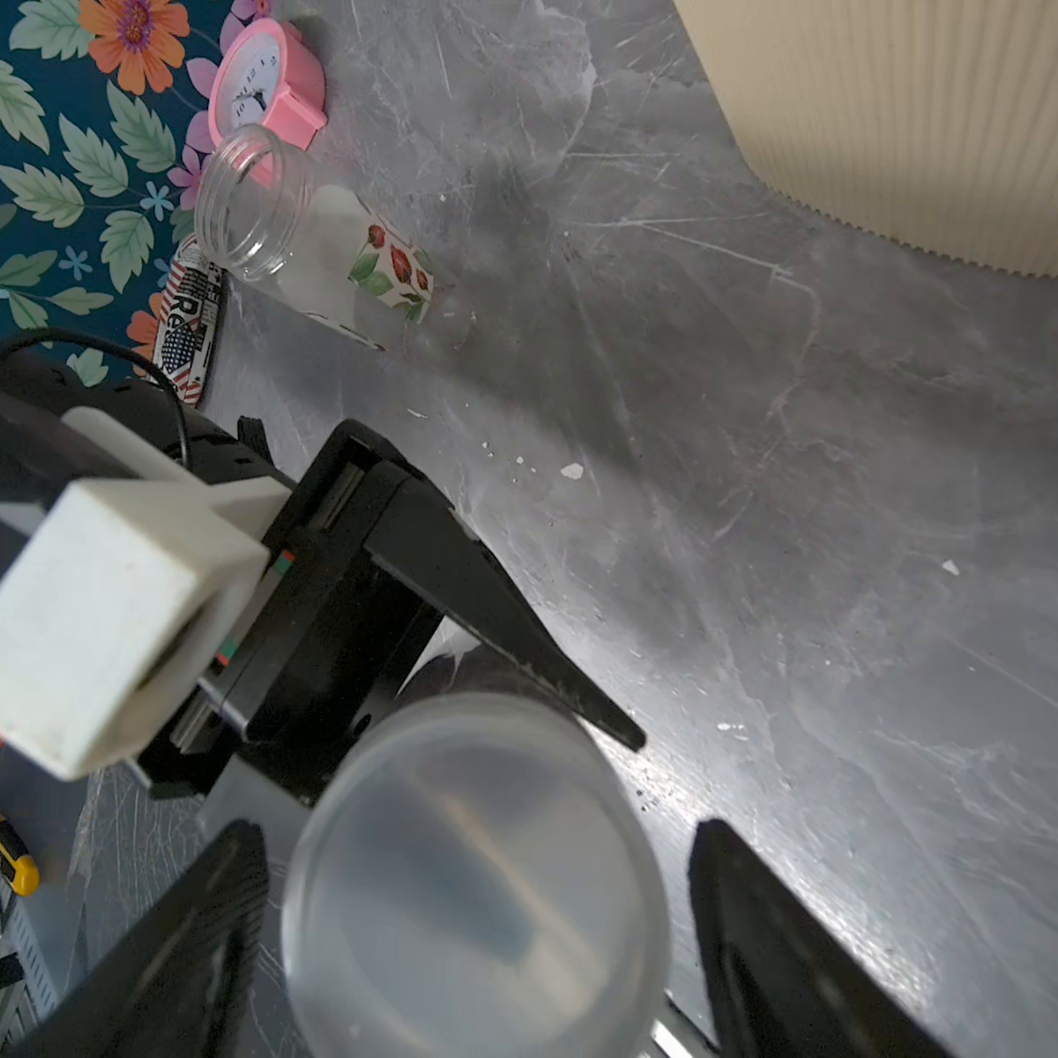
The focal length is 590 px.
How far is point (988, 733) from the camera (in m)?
0.236
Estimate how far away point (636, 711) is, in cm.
31.3
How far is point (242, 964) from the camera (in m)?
0.088
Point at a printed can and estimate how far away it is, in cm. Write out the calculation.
Location: (190, 318)
Opposite edges: (156, 313), (218, 325)
Span in the image = √((218 - 156)² + (325 - 313)²) = 63 px
Physical span ≈ 5.6 cm
Distance from the camera = focal length × physical span / span in the image = 590 × 5.6 / 63 = 52.4 cm
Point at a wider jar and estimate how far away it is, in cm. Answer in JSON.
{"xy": [264, 220], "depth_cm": 27.7}
